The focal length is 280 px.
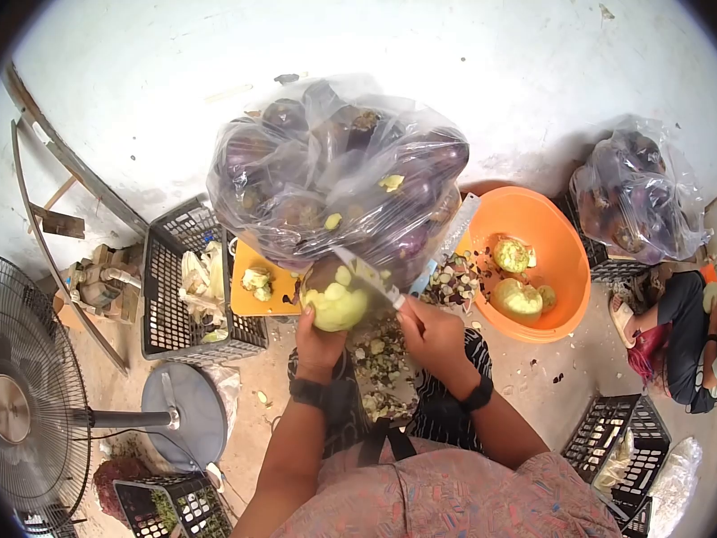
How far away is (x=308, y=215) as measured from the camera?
1.344 feet

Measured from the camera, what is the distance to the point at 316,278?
1.268 feet

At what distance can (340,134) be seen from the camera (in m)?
0.48

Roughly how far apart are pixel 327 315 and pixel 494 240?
2.624 feet

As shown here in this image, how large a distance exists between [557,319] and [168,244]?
4.510 feet

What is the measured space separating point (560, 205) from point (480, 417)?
1.03m

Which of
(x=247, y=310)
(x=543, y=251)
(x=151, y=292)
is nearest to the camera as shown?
(x=247, y=310)

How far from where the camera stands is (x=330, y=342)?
1.369 ft

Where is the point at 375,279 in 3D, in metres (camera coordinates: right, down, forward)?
(0.022, 0.014, 0.359)

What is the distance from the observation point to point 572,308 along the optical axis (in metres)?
0.73

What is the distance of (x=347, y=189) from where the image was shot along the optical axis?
0.41 metres

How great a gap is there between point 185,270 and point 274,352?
472 mm

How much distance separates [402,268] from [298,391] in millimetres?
299

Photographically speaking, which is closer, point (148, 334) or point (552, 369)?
point (148, 334)

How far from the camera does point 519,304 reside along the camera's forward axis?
702 mm

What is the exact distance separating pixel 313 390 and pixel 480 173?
34.19 inches

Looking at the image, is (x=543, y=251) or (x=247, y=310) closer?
(x=247, y=310)

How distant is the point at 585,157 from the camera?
69.2 centimetres

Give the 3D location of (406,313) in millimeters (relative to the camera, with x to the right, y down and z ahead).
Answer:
(63, 58, 355)

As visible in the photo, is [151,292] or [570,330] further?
[151,292]

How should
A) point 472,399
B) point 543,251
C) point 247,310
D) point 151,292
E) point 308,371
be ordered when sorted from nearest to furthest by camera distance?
1. point 472,399
2. point 308,371
3. point 247,310
4. point 151,292
5. point 543,251

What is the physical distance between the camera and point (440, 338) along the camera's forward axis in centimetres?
31.6

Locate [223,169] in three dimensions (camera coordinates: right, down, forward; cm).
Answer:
(-20.8, -15.6, 36.9)
